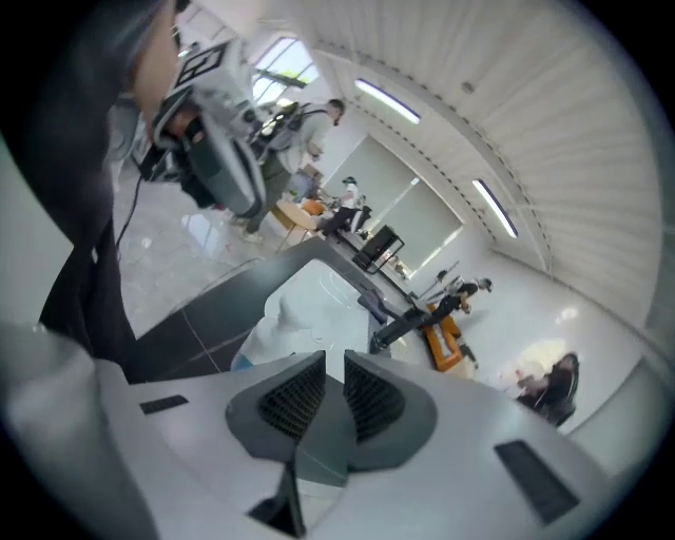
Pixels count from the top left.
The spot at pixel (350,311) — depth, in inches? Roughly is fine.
21
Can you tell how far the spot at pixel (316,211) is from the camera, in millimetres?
3183
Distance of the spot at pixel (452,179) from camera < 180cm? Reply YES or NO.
NO
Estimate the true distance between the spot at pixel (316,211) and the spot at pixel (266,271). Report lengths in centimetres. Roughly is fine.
307
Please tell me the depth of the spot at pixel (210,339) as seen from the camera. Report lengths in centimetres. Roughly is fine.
19
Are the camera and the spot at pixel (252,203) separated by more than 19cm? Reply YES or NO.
NO
